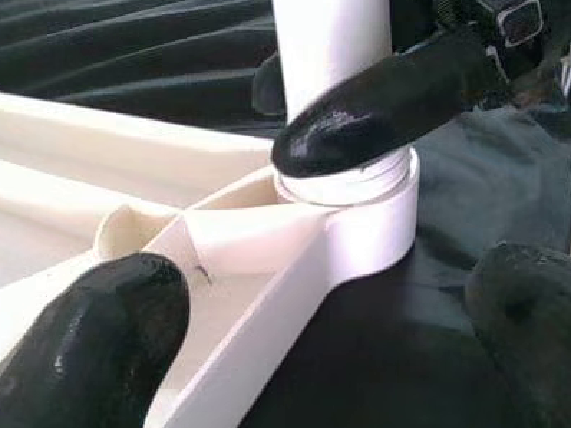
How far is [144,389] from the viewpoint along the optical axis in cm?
7.9

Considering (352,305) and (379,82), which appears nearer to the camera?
(379,82)

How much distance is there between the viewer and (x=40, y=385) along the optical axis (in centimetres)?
6.2

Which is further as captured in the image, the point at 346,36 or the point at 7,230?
the point at 7,230

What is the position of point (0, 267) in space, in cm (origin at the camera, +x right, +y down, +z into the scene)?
(-12.4, 2.4, 25.3)

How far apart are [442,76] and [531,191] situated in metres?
0.121

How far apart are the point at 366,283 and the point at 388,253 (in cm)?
1.5

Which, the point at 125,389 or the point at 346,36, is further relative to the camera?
the point at 346,36

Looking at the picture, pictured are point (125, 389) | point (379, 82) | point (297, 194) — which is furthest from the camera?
point (297, 194)

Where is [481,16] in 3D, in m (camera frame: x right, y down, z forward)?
(0.057, -0.057, 0.173)

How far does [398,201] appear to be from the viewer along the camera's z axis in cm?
23.2

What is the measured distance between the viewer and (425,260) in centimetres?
24.7

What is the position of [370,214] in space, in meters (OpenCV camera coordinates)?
(0.034, 0.001, 0.231)

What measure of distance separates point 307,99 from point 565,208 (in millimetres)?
134

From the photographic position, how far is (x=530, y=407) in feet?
0.264

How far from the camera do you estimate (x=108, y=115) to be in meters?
0.305

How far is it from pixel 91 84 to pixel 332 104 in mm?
266

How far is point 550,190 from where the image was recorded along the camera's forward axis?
0.907 ft

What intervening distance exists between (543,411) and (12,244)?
0.806 ft

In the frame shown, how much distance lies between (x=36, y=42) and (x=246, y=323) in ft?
1.271

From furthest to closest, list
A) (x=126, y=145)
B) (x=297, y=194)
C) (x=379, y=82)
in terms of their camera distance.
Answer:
(x=126, y=145) > (x=297, y=194) > (x=379, y=82)

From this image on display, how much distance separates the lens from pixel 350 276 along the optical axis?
0.799ft

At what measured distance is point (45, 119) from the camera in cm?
31.9
